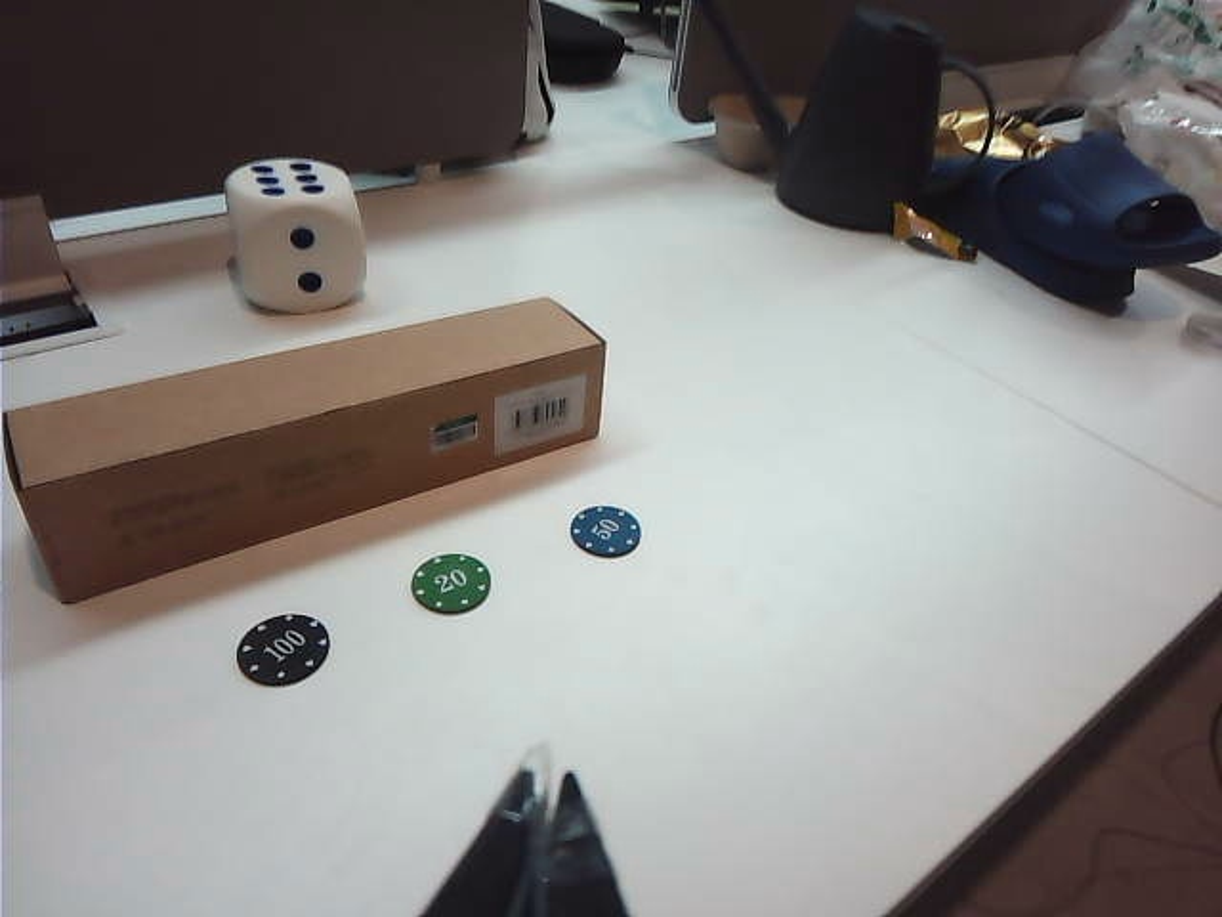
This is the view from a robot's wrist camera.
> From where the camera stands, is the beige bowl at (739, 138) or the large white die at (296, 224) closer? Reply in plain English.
The large white die, I think.
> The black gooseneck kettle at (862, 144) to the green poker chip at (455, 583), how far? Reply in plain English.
Looks like 60.1 centimetres.
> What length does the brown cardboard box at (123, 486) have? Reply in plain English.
It's 28.7 centimetres long.
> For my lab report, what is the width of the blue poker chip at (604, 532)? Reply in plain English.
I'd put it at 3.8 centimetres.
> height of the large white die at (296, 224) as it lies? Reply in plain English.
It's 8.1 centimetres tall.
